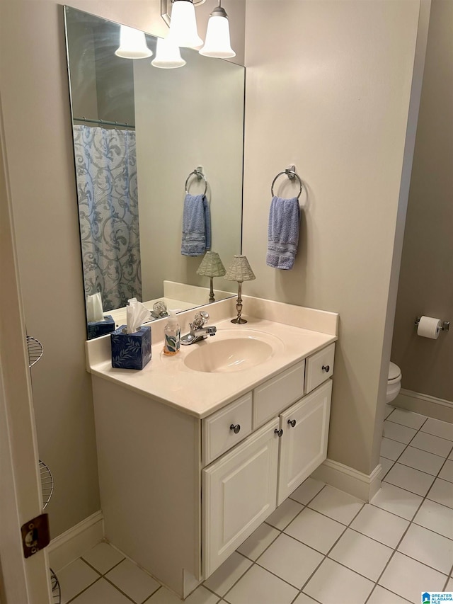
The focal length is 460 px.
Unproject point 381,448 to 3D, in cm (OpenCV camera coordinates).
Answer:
(86, 82, 255)

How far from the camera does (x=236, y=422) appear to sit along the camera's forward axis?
5.09 ft

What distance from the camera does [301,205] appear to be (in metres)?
2.09

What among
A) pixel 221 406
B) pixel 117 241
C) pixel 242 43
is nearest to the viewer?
pixel 221 406

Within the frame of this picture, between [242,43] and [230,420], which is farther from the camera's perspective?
[242,43]

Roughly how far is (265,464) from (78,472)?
29.0 inches

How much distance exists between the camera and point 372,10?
5.74 ft

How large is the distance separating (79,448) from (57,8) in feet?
5.01

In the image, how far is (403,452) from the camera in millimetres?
2551

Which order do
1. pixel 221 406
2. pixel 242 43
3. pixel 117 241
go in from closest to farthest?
pixel 221 406 < pixel 117 241 < pixel 242 43

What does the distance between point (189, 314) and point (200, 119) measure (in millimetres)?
895

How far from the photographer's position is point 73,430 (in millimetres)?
1742

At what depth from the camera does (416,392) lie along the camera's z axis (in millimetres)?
2955

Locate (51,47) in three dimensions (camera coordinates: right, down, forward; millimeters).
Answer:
(-550, -798, 1430)

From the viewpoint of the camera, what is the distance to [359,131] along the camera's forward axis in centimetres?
187

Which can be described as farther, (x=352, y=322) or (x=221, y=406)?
(x=352, y=322)

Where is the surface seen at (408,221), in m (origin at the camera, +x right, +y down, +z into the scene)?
(1.12, -0.50, 2.80)

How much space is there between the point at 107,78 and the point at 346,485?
206 centimetres

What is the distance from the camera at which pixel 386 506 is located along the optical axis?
213 centimetres

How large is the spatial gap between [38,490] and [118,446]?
1.04 m

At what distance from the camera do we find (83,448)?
1790mm

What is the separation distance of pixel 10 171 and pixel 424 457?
7.96ft
